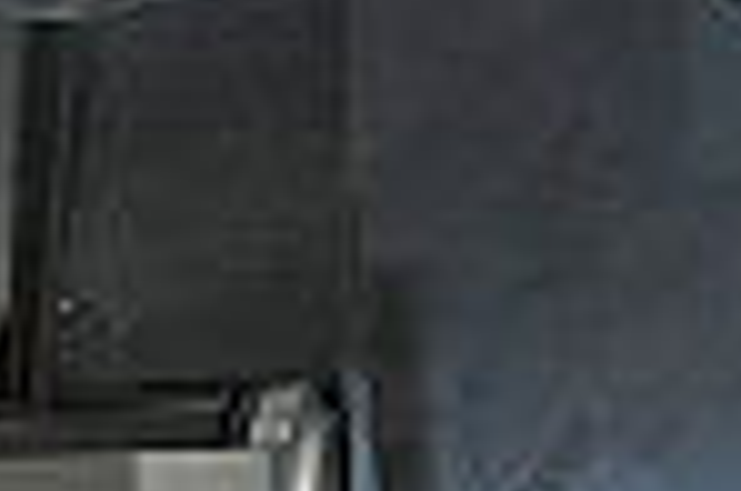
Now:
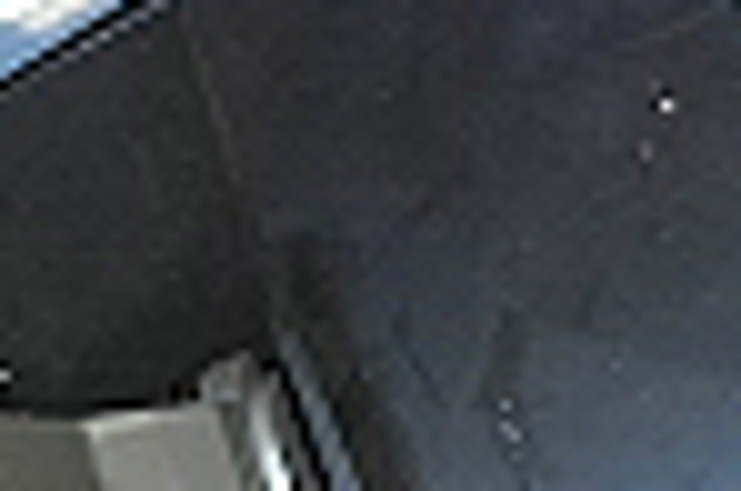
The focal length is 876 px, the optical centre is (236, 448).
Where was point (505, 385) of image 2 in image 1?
[551, 488]
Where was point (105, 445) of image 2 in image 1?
[151, 484]
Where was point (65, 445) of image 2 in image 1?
[112, 488]
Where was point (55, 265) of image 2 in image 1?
[141, 203]
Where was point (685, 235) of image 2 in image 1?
out of view
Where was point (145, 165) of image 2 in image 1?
[262, 129]
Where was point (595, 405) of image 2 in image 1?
out of view
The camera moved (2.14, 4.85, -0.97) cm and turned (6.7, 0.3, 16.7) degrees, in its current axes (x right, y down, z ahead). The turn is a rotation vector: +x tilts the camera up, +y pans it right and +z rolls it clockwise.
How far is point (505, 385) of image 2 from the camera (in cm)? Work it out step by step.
Match in image 1: (551, 488)
Lens distortion: small
Corrected for the turn = (551, 488) rotated by (-6.7, -0.3, -16.7) degrees = (561, 497)
Parallax in y = 497 - 385 = 112 px
Pixels from centre = 497 - 448 = 49 px
Depth = (focal length · move down - pixels from centre · move ahead) / parallax = (876 · 4.85 - 49 · (-0.97)) / 112 = (4248.6 - (-47.53)) / 112 = 4296.13 / 112 = 38.4 cm
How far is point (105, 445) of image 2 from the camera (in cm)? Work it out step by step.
Match in image 1: (151, 484)
Lens distortion: small
Corrected for the turn = (151, 484) rotated by (-6.7, -0.3, -16.7) degrees = (174, 610)
Parallax in y = 610 - 445 = 165 px
Pixels from centre = 610 - 448 = 162 px
Depth = (focal length · move down - pixels from centre · move ahead) / parallax = (876 · 4.85 - 162 · (-0.97)) / 165 = (4248.6 - (-157.14)) / 165 = 4405.74 / 165 = 26.7 cm
